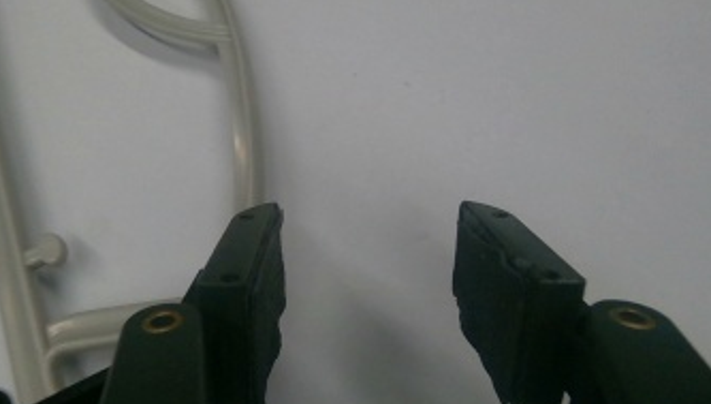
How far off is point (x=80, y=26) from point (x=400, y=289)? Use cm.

Just about 16.0 cm.

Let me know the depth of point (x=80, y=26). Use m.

About 0.178 m.

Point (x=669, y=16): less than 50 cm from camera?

yep

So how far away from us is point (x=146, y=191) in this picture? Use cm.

Roughly 14.7 cm from the viewpoint.

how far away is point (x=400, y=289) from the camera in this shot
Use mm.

Estimated at 139 mm.

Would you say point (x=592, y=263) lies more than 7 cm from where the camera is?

yep

